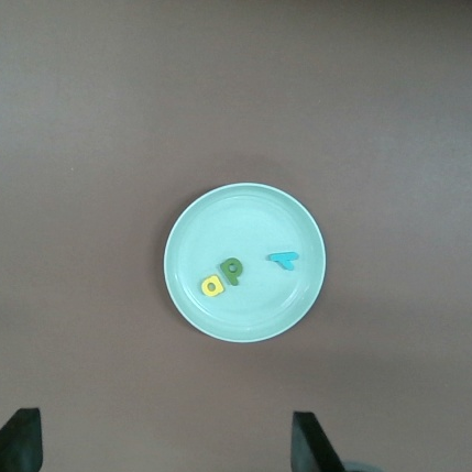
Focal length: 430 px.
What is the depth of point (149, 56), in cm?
49.7
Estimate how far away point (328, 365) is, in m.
0.574
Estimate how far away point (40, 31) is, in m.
0.489
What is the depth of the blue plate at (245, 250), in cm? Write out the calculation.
Actual size ≈ 19.7 cm
Opposite edges: (164, 262), (325, 262)
Size in the image = 325 - 164 = 161 px
Distance from the camera = focal length × actual size / size in the image = 430 × 19.7 / 161 = 52.6 cm
